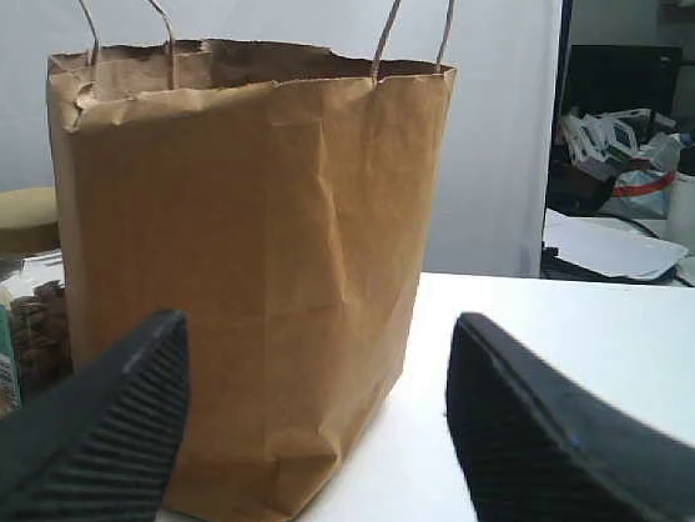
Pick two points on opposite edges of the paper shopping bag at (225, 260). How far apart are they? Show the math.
Actual span ≈ 32.1 cm
Endpoints: (192, 516), (255, 42)
Apparent span = √((255 - 192)² + (516 - 42)²) = 478 px
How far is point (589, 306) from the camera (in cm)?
63.3
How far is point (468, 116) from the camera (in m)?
0.873
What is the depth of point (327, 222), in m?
0.291
